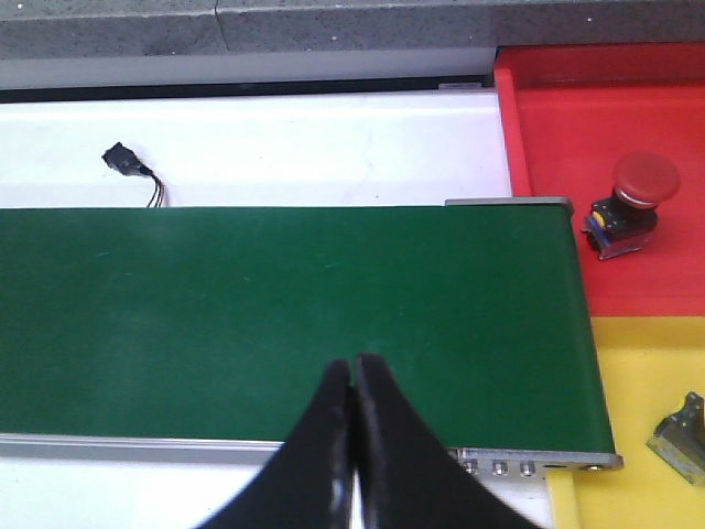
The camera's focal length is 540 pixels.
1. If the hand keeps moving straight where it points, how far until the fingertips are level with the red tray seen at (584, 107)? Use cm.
36.6 cm
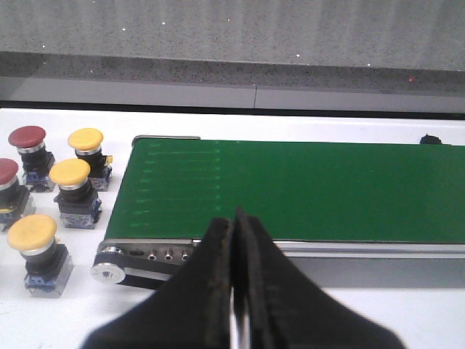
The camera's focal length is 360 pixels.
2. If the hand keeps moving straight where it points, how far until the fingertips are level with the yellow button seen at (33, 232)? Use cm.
17.2 cm
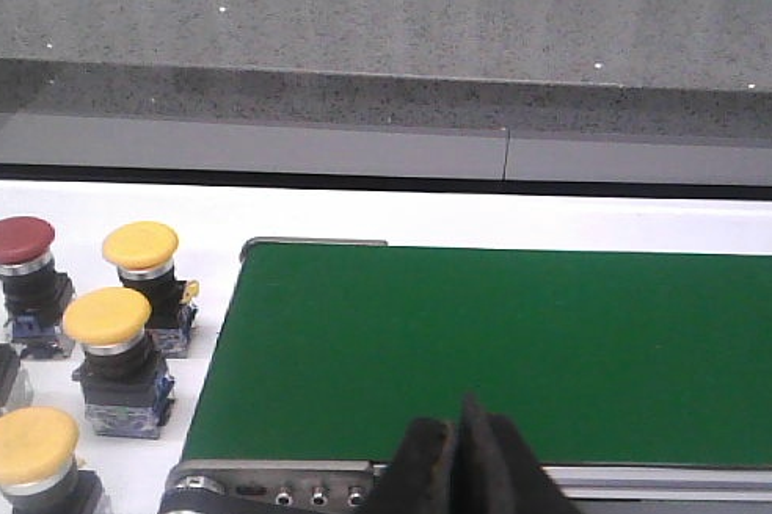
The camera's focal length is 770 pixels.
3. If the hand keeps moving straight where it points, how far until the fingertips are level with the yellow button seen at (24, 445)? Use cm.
17.2 cm
